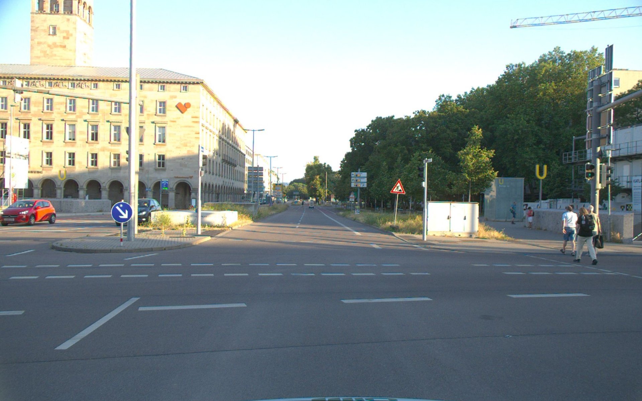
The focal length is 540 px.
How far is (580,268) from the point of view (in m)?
14.9

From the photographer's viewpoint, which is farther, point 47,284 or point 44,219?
point 44,219

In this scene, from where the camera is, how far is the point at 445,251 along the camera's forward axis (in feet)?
68.8

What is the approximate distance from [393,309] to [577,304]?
10.1 ft

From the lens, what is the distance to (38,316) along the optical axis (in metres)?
7.37

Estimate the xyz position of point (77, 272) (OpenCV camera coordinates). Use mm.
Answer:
(-5572, 1602, 12096)

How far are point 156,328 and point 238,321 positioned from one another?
1.06 m

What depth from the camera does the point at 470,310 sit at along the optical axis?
807 centimetres

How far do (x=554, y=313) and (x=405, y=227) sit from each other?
2341 cm

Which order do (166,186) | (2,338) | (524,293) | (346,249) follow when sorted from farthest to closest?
(166,186) > (346,249) > (524,293) > (2,338)

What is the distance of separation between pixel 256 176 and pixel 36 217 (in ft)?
110

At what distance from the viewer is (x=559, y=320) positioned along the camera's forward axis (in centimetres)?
744

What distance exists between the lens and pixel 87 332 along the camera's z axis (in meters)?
6.51

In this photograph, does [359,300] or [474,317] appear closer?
[474,317]

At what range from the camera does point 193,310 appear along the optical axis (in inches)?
315

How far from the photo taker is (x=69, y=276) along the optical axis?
37.2ft

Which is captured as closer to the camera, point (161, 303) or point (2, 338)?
point (2, 338)

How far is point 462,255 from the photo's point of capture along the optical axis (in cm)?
1896

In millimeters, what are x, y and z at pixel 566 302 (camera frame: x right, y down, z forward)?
(4009, 1672, 9022)

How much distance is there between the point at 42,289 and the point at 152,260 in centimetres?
471

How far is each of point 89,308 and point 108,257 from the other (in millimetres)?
7582

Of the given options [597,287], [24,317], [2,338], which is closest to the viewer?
[2,338]

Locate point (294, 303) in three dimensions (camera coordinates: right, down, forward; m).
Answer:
(-0.50, 1.58, 8.38)
